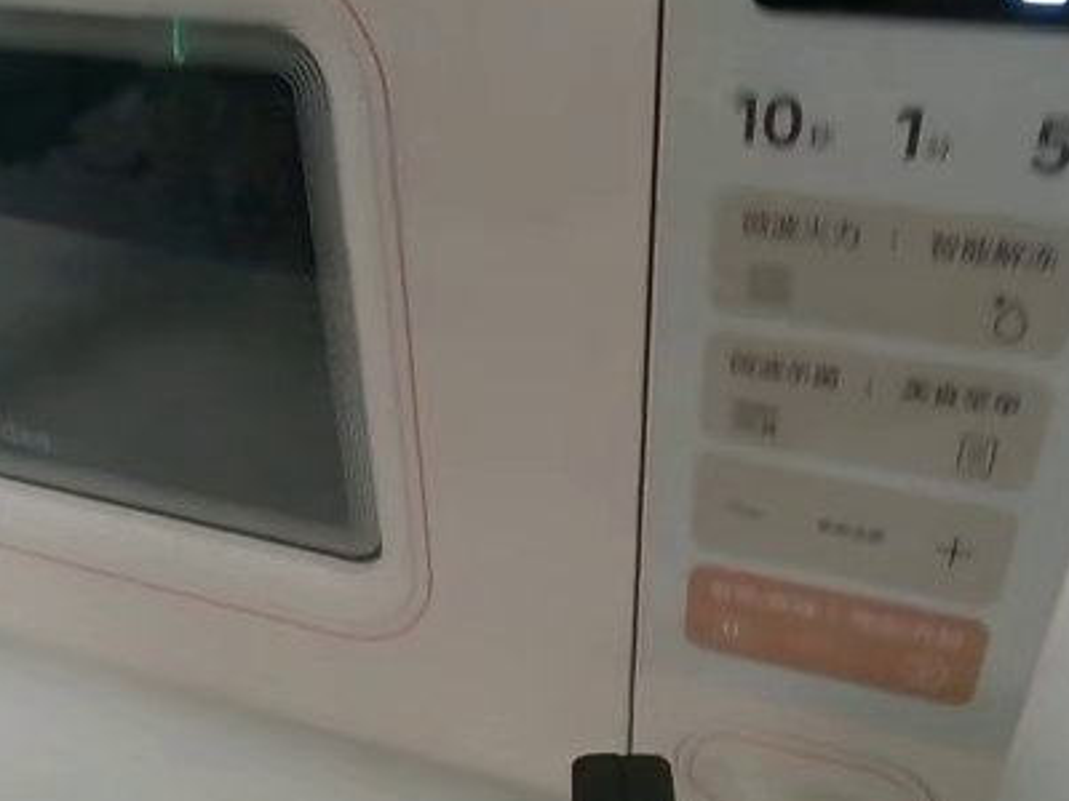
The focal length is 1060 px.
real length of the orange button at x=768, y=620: 5.9 cm.
